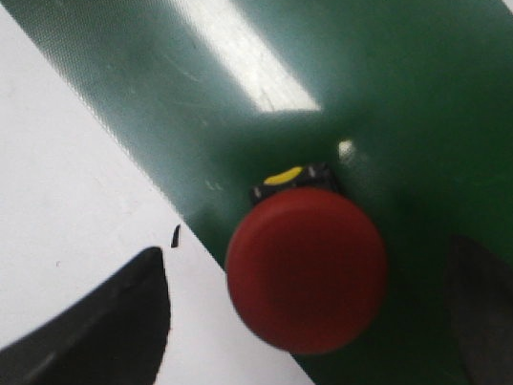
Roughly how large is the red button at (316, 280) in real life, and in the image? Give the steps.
Real size: about 4.1 cm
Endpoints: (249, 213), (364, 328)
Size in the image = sqrt((364 - 249)^2 + (328 - 213)^2) = 163 px
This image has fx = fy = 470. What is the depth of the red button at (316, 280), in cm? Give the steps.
Distance = focal length * real size / size in the image = 470 * 4.1 / 163 = 11.8 cm
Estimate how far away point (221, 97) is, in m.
0.182
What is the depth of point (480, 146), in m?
0.181
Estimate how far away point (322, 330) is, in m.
0.119
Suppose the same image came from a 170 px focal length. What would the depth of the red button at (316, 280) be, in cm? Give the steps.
Distance = focal length * real size / size in the image = 170 * 4.1 / 163 = 4.3 cm
